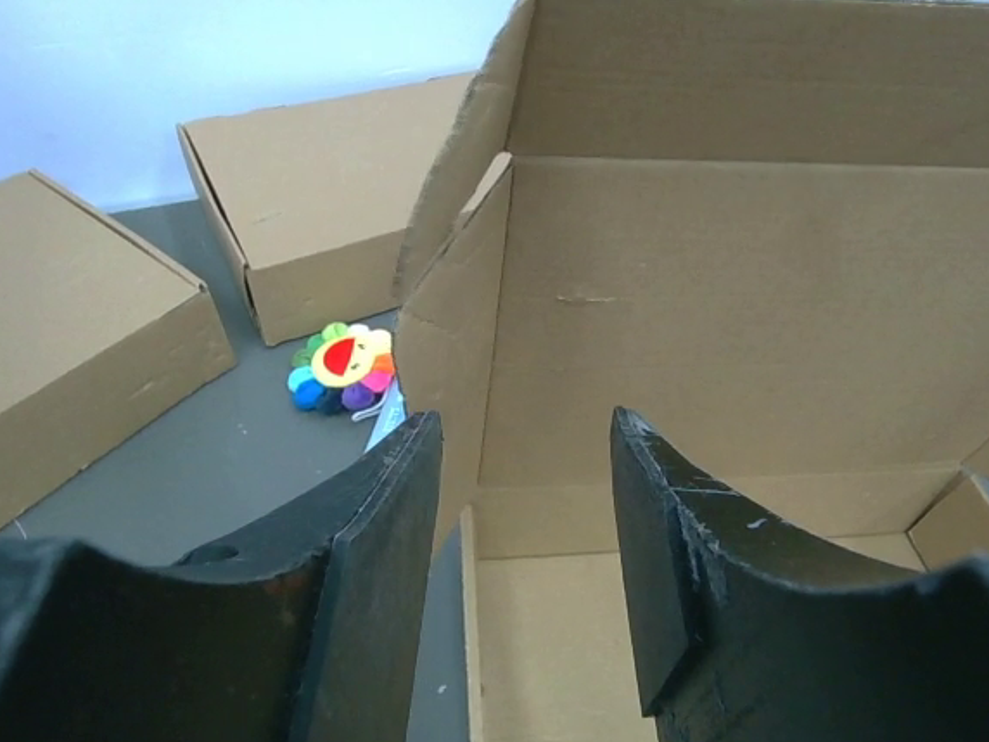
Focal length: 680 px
Prompt: From the camera's perspective, should a hand pushing the flower toy sideways away from the gripper start on its left or right side?
A: left
B: right
Response: B

Prompt: Would panning the wrist camera slightly left bring the cardboard @ (85, 331) nearer the image centre?
A: no
B: yes
Response: B

